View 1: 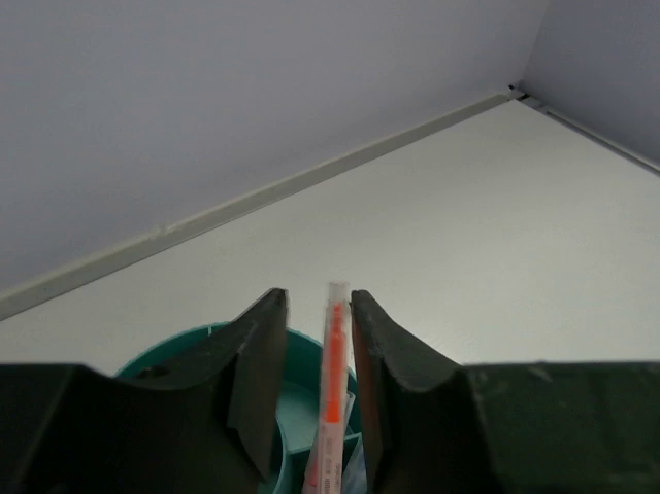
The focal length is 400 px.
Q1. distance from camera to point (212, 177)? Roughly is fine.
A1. 412 mm

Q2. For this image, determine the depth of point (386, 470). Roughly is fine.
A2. 65 mm

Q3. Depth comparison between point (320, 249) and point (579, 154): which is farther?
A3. point (579, 154)

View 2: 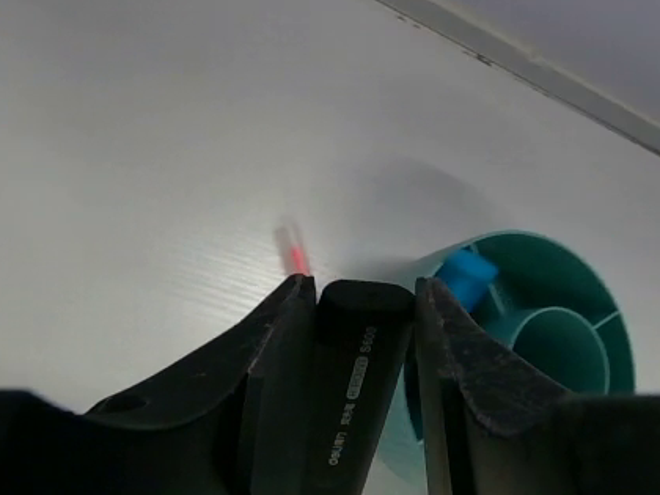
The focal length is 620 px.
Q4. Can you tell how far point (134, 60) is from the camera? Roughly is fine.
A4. 366 mm

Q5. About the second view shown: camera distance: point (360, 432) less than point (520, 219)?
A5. yes

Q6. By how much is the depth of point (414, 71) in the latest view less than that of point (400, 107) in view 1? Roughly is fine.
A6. 70 mm

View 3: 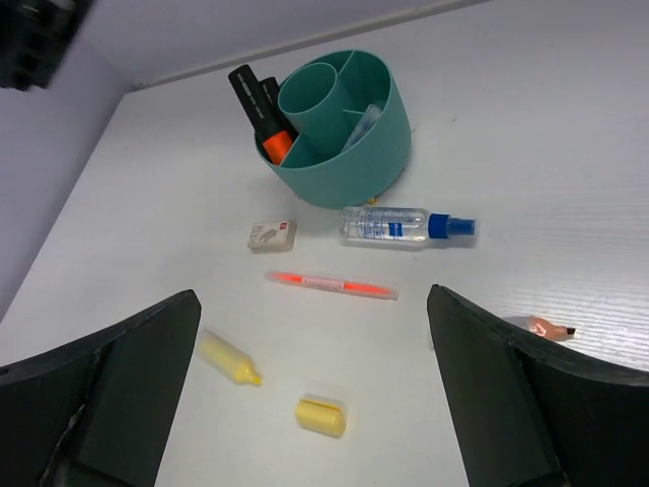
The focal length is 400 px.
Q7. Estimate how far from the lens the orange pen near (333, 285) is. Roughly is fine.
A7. 398 mm

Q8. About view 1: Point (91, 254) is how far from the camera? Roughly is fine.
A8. 387 mm

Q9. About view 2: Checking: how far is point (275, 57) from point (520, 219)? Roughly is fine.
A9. 207 mm

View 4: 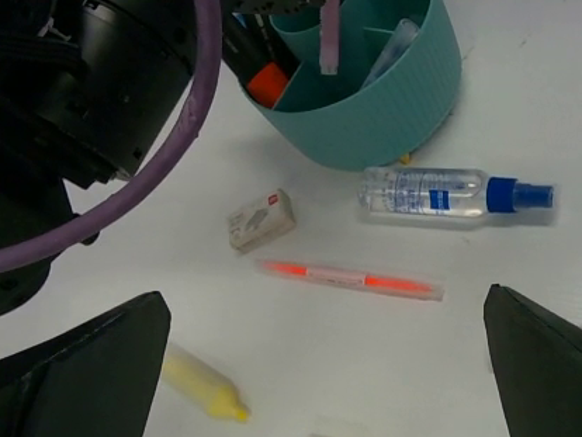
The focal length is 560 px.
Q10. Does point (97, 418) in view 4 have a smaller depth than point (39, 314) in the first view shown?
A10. yes

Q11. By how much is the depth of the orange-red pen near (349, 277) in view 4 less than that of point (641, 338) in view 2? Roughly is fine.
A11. 75 mm

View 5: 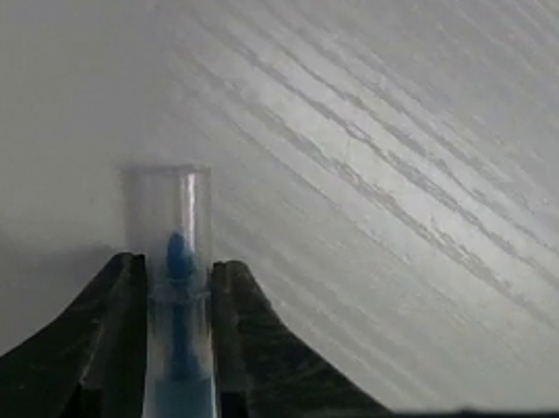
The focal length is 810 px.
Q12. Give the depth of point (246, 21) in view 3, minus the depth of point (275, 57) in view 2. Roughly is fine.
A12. 256 mm

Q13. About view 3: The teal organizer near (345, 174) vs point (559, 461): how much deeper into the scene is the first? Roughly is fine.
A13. 298 mm

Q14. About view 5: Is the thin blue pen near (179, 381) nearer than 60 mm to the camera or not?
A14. no

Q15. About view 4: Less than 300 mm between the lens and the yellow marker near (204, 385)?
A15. no

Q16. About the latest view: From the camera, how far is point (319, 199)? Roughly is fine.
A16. 160 mm

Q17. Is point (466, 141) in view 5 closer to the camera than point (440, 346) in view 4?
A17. yes

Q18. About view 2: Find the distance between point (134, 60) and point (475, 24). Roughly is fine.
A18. 262 mm

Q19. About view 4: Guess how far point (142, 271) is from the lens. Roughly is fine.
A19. 499 mm

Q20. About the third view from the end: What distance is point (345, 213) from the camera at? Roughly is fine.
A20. 401 mm

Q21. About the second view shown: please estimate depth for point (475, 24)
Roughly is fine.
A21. 473 mm

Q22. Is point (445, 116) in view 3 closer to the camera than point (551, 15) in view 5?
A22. no

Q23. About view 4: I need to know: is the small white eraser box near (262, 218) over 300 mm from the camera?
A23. yes

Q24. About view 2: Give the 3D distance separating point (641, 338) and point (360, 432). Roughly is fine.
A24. 385 mm

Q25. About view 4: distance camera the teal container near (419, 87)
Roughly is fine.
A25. 347 mm

